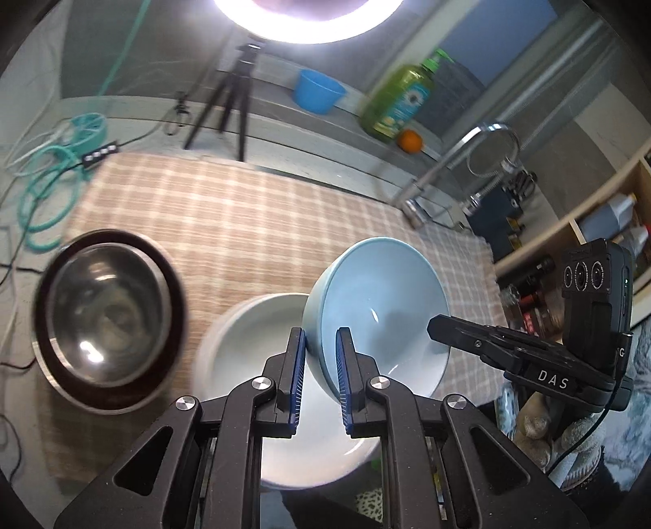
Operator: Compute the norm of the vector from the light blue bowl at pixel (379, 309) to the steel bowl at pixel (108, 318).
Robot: 8.5 inches.
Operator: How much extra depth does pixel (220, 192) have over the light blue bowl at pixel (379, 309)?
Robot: 5.4 inches.
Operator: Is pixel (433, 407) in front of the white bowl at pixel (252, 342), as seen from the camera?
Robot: Yep.
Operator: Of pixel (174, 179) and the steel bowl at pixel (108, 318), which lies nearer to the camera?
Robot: The steel bowl at pixel (108, 318).
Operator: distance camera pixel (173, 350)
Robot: 5.7 inches.
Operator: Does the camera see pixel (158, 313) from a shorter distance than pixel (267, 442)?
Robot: Yep.
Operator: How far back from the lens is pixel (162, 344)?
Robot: 5.6 inches.
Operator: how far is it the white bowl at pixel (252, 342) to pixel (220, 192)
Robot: 8.1 inches.
